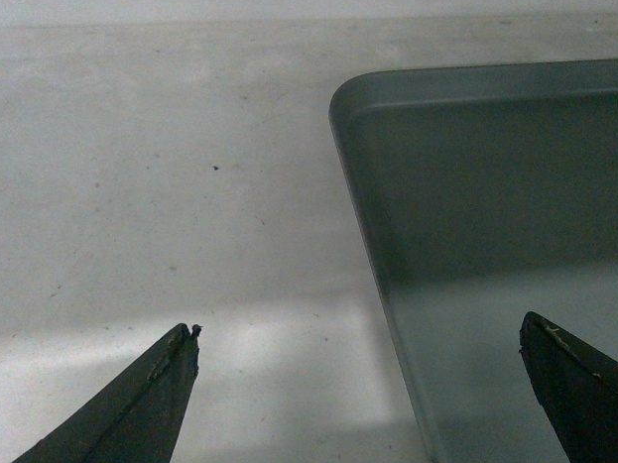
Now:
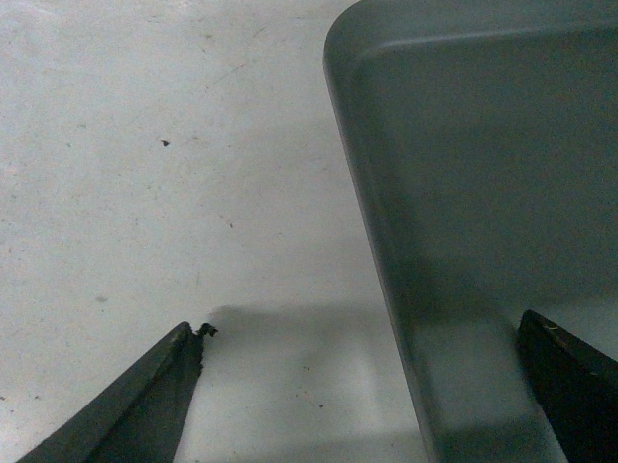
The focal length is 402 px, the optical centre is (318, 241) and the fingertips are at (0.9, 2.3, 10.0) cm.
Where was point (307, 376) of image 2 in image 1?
[316, 320]
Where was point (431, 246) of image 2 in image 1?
[401, 226]
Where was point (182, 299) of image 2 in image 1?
[228, 269]
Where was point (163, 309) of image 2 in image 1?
[215, 275]
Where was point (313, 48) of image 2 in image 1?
[321, 107]
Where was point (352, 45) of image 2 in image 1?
[349, 105]
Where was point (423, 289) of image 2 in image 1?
[396, 255]
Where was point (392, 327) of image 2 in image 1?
[376, 282]
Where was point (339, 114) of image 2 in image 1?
[339, 151]
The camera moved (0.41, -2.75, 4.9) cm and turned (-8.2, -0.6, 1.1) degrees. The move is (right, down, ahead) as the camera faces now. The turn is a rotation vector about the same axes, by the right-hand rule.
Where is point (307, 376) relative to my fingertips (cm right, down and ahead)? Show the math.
Match in image 1: (316, 320)
Lens distortion: small
With the camera's turn undone = (316, 320) rotated by (8.2, 0.6, -1.1) degrees = (321, 261)
Shift in y = 261 - 376 = -115 px
Pixels from centre = 261 - 241 = 20 px
Depth = (focal length · move down - pixels from centre · move ahead) / shift = (402 · (-2.75) - 20 · 4.9) / (-115) = (-1105.5 - 98) / (-115) = -1203.5 / (-115) = 10.5 cm
Right of the camera = (x - centre x) · depth / focal length = (307 - 318) · 10.5 / 402 = -0.3 cm
Down from the camera = (y - centre y) · depth / focal length = (376 - 241) · 10.5 / 402 = 3.5 cm
Offset = (right, down, depth) - fingertips = (-0.3, 3.5, 10.5) - (0.9, 2.3, 10.0) = (-1.2, 1.2, 0.5) cm
Is that point where the fingertips would close? maybe
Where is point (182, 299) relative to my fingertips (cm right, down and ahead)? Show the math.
Match in image 1: (228, 269)
Lens distortion: small
With the camera's turn undone = (228, 269) rotated by (8.2, 0.6, -1.1) degrees = (232, 213)
Shift in y = 213 - 299 = -86 px
Pixels from centre = 213 - 241 = -28 px
Depth = (focal length · move down - pixels from centre · move ahead) / shift = (402 · (-2.75) - (-28) · 4.9) / (-86) = (-1105.5 - (-137.2)) / (-86) = -968.3 / (-86) = 11.3 cm
Right of the camera = (x - centre x) · depth / focal length = (182 - 318) · 11.3 / 402 = -3.8 cm
Down from the camera = (y - centre y) · depth / focal length = (299 - 241) · 11.3 / 402 = 1.6 cm
Offset = (right, down, depth) - fingertips = (-3.8, 1.6, 11.3) - (0.9, 2.3, 10.0) = (-4.7, -0.7, 1.3) cm
Is that point where the fingertips would close? maybe
